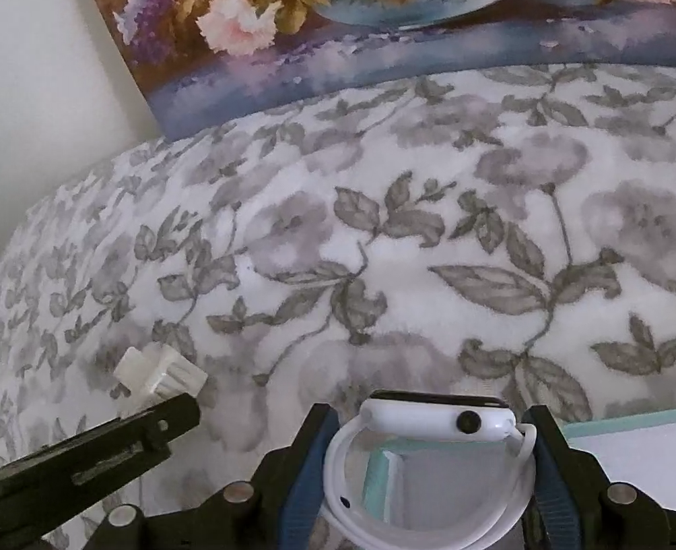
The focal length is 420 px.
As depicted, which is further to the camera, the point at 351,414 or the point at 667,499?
the point at 351,414

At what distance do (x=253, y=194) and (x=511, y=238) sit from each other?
0.630 feet

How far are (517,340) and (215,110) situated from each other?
368 millimetres

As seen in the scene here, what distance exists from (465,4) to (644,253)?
22.8 cm

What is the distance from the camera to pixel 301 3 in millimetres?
293

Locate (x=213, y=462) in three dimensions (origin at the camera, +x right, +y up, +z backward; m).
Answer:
(-0.072, -0.098, -0.202)

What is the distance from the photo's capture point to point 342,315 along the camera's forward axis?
0.708ft

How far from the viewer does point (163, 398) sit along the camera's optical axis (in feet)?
0.70

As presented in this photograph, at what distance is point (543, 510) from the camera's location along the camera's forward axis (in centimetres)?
8.0

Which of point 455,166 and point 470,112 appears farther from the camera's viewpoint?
point 470,112

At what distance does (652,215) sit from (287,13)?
1.034 feet

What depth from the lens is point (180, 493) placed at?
0.655 ft

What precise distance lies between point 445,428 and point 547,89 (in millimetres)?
270

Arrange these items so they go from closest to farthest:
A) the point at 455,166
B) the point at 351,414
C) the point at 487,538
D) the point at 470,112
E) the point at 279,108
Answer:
the point at 487,538 → the point at 351,414 → the point at 455,166 → the point at 470,112 → the point at 279,108

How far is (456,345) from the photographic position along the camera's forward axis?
0.18 meters

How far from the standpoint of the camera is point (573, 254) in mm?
181

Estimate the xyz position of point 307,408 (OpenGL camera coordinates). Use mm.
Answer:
(-16, -64, -196)

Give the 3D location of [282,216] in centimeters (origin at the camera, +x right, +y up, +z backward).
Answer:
(-3.8, 3.9, -27.8)

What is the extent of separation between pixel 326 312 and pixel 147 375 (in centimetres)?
11.3

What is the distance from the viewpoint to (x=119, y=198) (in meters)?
0.43

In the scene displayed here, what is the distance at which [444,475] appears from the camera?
0.494ft

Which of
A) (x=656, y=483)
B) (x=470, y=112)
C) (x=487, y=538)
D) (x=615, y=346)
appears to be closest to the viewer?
(x=487, y=538)

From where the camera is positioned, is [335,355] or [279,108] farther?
[279,108]
